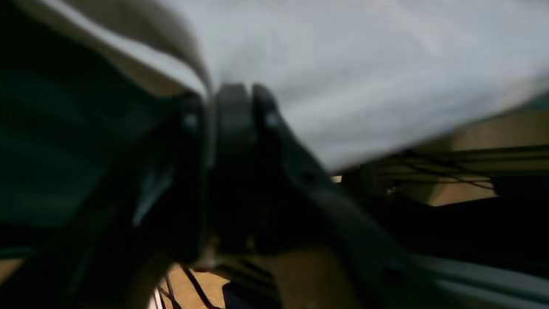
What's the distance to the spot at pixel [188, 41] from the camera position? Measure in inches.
approximately 5.1 in

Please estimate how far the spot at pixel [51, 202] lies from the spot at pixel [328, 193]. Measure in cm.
approximately 15.7 cm

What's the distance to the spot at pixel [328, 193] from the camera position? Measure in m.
approximately 0.079 m

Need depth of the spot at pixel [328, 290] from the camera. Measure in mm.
approximately 70 mm

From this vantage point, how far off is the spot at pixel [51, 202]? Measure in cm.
approximately 18.2 cm

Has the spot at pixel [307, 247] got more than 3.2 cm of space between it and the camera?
yes

